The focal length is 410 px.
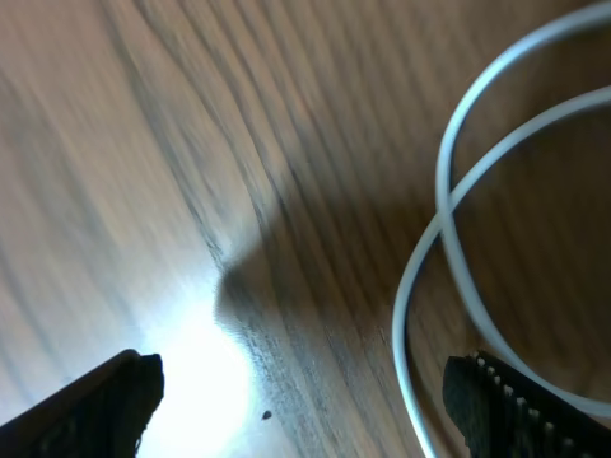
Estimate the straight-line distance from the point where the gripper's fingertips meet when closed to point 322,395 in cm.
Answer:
2.7

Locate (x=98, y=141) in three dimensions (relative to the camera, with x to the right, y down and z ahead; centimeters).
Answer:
(-6.1, -2.6, 12.1)

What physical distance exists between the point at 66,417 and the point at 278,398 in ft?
0.213

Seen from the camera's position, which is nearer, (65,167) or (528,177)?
(528,177)

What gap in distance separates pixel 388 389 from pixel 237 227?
0.062 m

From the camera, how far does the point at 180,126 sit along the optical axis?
0.116 m

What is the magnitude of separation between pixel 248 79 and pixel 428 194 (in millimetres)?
56

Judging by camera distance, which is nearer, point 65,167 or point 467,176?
point 467,176

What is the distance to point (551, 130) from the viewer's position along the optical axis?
9.9 cm

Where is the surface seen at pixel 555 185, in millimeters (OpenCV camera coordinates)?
(61, -11, 100)

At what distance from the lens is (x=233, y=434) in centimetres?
12.4

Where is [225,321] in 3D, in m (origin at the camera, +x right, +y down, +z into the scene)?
(-0.023, 0.027, 0.120)

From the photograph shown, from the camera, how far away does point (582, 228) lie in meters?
0.100

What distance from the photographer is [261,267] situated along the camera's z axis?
116 millimetres

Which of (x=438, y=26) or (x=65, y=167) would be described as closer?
(x=438, y=26)

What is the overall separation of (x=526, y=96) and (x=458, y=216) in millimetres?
33

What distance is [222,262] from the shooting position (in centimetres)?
11.8

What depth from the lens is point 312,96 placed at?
4.26 inches

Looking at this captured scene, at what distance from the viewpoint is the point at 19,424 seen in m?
0.062

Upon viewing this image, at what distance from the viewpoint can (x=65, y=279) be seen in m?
0.129

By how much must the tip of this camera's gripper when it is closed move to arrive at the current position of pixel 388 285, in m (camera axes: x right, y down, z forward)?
(0.023, -0.019, 0.015)

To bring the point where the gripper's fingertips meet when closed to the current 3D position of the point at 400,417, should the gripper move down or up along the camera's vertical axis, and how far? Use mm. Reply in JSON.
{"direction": "down", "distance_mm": 19}

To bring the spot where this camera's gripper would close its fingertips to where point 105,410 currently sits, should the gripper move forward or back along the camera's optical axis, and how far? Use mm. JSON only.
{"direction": "back", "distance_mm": 17}

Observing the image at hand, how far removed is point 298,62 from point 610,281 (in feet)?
0.313

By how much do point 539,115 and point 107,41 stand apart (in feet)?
0.383
